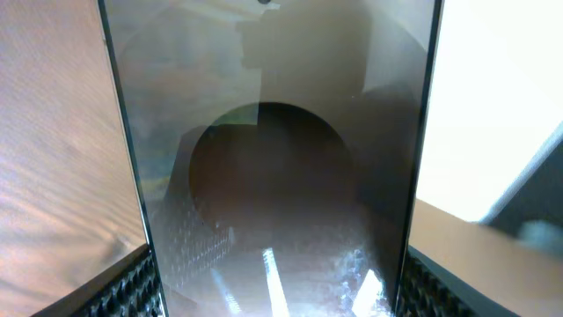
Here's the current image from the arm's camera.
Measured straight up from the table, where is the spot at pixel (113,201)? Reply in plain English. Its height is 0 mm.
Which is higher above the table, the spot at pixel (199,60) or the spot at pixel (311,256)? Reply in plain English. The spot at pixel (311,256) is higher.
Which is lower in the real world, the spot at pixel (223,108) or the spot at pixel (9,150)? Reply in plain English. The spot at pixel (9,150) is lower.
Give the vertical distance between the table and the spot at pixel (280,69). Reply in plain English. It's 235 mm up.
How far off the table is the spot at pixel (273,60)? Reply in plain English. Its height is 234 mm.
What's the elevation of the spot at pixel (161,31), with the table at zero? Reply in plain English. Its height is 212 mm.
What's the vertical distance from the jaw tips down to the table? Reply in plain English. The tips are 245 mm up.
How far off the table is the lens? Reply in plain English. It's 280 mm up.
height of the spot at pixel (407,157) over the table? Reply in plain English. Its height is 266 mm.
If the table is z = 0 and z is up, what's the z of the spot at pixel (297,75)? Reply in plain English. It's 239 mm up.
